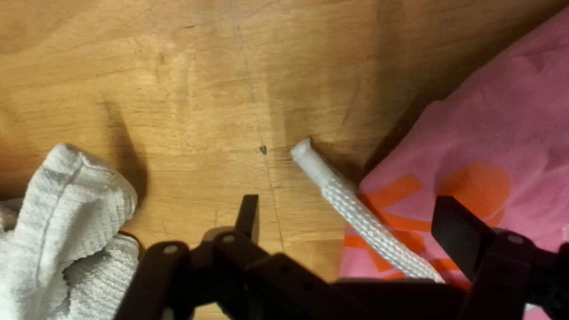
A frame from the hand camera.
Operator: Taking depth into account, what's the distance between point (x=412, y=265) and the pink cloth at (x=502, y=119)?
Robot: 9.8 centimeters
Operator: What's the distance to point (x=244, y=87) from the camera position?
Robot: 19.5 centimeters
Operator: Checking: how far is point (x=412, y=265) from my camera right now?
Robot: 20.1 centimeters
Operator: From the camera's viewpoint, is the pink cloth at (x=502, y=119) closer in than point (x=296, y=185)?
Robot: Yes
